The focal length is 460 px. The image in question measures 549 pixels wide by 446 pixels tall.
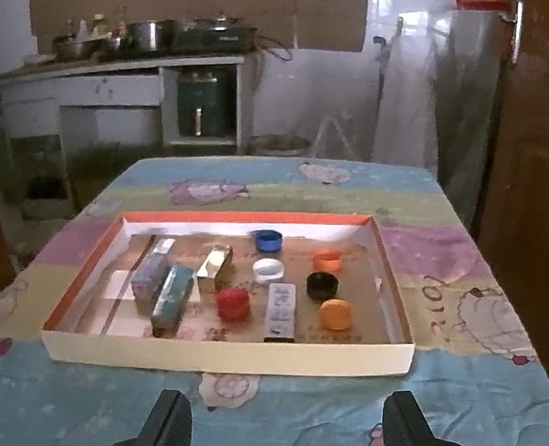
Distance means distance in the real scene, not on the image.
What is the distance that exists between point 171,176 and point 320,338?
462 mm

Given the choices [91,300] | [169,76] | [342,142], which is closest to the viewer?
[91,300]

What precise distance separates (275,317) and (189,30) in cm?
165.9

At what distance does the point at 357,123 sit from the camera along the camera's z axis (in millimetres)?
2256

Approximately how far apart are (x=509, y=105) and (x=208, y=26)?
122.4 centimetres

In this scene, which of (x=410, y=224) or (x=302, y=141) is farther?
(x=302, y=141)

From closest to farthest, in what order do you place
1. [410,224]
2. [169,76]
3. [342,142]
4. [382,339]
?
[382,339] < [410,224] < [342,142] < [169,76]

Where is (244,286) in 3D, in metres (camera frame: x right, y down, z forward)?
(-0.029, 0.061, 0.444)

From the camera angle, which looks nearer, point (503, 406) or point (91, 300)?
point (503, 406)

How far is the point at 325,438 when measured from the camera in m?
0.28

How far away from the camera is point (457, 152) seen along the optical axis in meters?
1.69

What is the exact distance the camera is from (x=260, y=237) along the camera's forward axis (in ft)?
1.72

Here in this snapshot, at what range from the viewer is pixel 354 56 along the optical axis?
2162 mm

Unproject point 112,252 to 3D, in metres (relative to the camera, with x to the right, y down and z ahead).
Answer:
(-0.182, 0.029, 0.495)

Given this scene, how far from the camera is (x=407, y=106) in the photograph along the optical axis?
5.066 feet

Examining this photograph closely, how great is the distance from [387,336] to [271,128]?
201.3cm

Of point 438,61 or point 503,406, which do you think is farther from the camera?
point 438,61

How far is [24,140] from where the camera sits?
1.99 m

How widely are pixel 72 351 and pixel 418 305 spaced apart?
0.32 m

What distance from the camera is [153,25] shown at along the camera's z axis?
1816 mm

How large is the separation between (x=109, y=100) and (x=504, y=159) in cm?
154.1

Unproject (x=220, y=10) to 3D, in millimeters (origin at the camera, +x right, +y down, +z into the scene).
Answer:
(-272, -1073, 2129)

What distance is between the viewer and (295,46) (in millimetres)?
2178
